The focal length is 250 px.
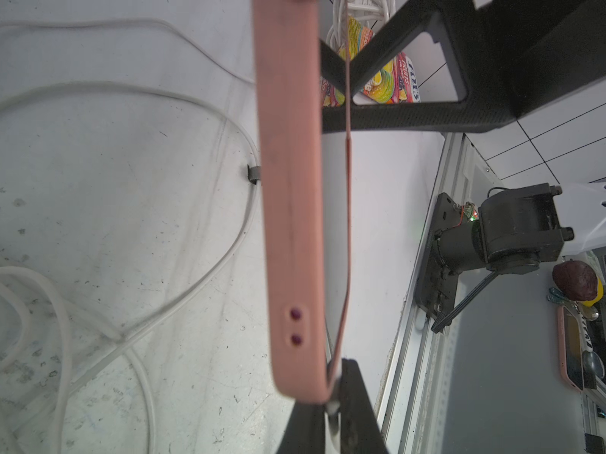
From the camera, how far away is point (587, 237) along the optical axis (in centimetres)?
23.4

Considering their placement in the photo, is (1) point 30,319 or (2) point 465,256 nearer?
(1) point 30,319

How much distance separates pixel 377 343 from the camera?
286mm

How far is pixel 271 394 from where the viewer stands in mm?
220

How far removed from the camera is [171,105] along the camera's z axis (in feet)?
0.790

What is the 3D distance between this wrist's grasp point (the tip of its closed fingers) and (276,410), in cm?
16.0

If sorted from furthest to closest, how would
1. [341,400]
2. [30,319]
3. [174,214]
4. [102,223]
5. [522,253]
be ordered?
[522,253] → [174,214] → [102,223] → [30,319] → [341,400]

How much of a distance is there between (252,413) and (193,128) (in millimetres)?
238

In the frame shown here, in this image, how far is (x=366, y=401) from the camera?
7.1cm

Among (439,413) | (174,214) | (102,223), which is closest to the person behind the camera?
(102,223)

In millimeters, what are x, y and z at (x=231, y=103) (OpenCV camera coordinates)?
(-72, -121, 272)

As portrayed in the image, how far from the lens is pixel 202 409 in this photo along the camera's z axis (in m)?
0.195

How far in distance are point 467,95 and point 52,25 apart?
29.6 centimetres

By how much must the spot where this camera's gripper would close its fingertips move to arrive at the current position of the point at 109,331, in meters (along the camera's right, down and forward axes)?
(-0.137, 0.015, 0.087)

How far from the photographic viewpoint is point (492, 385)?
1.195 feet

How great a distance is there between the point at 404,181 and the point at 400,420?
29.6 cm

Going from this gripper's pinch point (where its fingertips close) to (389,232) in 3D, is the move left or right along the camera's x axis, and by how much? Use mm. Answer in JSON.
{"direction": "right", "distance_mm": 113}

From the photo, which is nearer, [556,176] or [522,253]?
[522,253]

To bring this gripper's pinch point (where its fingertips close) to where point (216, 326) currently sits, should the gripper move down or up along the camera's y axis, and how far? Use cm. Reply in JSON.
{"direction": "down", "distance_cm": 2.5}

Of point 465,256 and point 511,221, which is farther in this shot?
point 465,256

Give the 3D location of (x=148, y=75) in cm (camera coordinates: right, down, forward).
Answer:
(-13.5, -12.6, 23.7)

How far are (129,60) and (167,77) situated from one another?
0.094 ft

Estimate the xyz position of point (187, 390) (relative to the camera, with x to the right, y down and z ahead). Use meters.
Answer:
(-0.084, 0.113, 0.194)

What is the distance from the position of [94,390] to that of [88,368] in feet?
0.045

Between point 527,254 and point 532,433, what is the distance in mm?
333

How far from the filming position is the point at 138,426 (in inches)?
6.97

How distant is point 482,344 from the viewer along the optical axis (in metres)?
0.378
